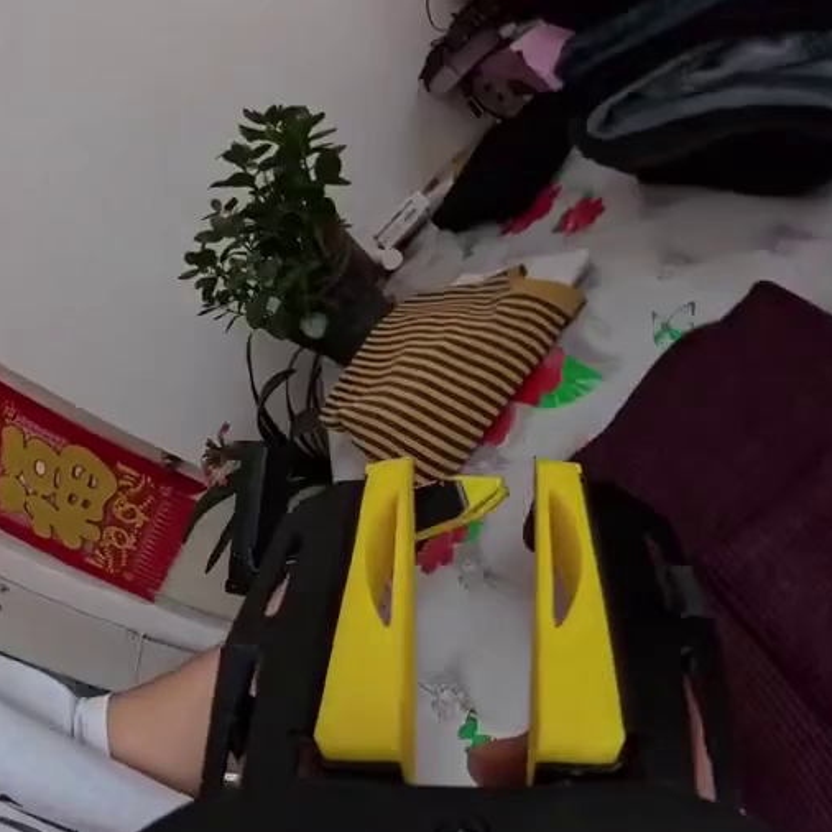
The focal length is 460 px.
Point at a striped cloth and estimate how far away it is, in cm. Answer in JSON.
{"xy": [441, 370], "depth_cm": 47.1}
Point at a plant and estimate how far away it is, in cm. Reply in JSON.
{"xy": [265, 255], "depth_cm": 65.1}
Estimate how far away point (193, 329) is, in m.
1.054
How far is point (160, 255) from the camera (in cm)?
93.1
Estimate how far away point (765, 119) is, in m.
0.238
